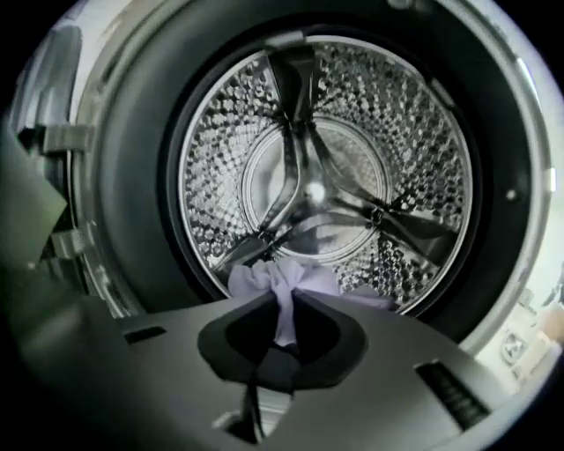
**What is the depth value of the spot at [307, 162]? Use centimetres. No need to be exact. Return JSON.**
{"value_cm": 45}

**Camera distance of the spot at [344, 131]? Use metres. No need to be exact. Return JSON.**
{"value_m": 0.39}

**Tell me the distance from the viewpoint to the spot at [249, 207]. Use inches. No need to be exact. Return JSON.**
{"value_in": 19}

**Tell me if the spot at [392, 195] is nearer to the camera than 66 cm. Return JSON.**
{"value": true}

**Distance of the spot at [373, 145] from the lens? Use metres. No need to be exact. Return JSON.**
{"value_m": 0.37}

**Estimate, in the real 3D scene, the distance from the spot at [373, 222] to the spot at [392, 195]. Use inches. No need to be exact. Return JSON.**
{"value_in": 4}

